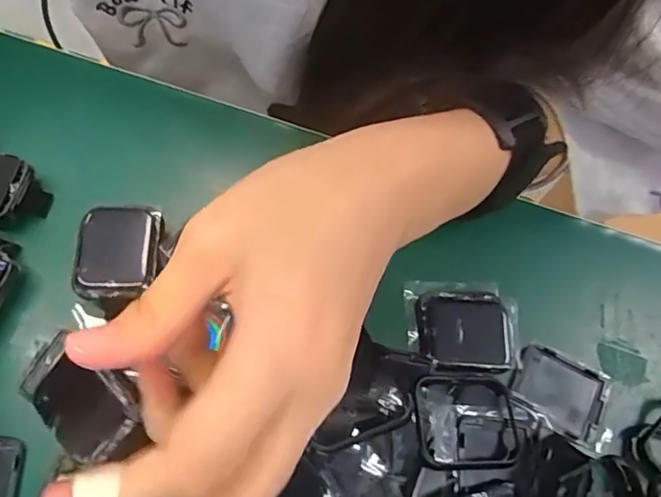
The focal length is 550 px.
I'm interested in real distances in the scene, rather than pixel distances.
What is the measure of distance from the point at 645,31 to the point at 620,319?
0.130 m

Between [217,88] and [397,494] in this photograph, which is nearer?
[397,494]

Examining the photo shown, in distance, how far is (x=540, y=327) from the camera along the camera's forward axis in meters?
0.260

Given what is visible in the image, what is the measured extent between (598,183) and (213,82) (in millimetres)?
240

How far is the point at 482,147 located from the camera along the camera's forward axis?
0.727ft

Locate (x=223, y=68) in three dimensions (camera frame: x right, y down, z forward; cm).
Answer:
(-6.8, -11.5, 34.7)

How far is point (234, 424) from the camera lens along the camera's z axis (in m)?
0.144

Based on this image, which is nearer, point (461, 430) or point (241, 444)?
point (241, 444)

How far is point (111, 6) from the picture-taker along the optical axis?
301 mm

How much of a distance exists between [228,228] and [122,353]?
4.8cm

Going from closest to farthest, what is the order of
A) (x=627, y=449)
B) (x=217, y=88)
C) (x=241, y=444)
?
(x=241, y=444) < (x=627, y=449) < (x=217, y=88)

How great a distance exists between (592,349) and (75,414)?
22.4 centimetres

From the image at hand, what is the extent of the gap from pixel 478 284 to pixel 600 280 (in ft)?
0.205

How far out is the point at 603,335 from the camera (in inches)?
10.11

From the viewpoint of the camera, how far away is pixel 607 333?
0.843 feet

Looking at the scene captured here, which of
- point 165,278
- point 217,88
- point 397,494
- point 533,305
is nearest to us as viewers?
point 165,278

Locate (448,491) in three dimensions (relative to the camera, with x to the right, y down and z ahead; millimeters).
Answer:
(45, 93, 212)

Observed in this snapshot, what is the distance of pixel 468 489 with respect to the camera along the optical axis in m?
0.214

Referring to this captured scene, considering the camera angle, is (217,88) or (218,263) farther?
(217,88)

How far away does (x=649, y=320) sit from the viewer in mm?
265

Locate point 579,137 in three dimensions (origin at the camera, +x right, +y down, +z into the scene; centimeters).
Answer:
(11.3, -5.0, 24.9)

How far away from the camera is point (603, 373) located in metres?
0.246
